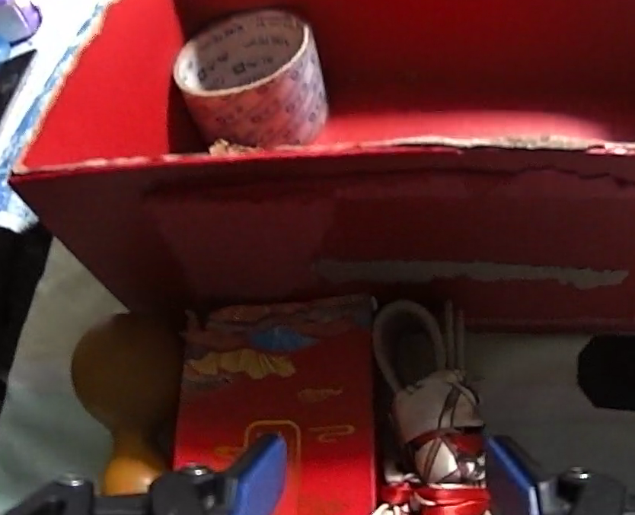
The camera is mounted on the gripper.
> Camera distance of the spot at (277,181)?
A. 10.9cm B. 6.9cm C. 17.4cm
C
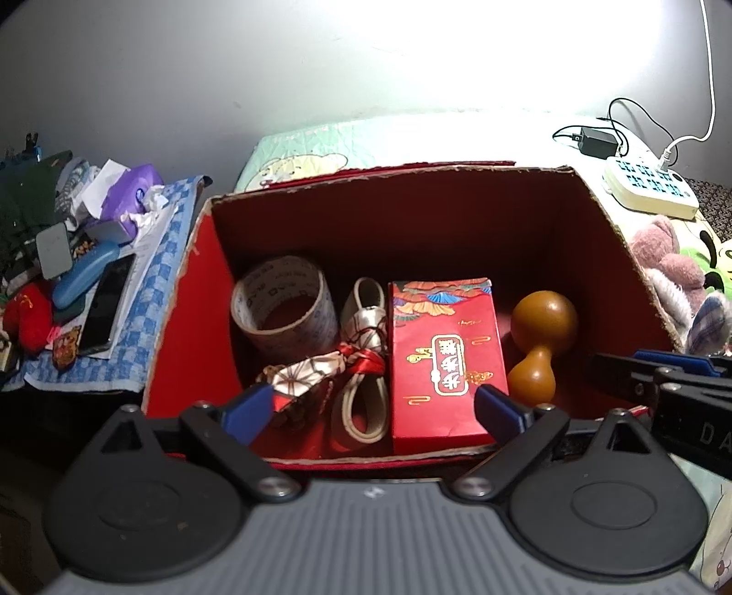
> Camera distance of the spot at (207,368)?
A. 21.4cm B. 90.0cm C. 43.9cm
A
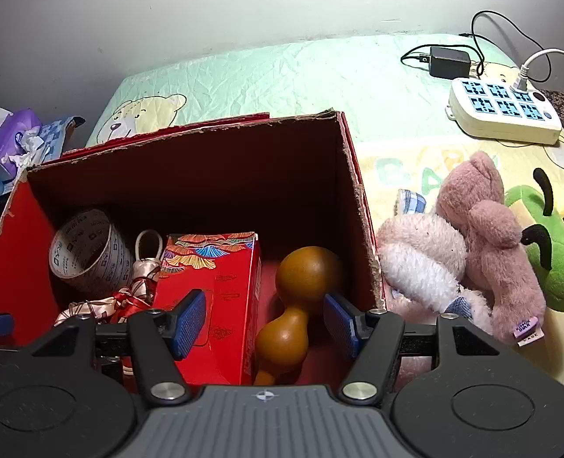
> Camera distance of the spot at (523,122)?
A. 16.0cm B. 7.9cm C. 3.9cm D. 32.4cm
D
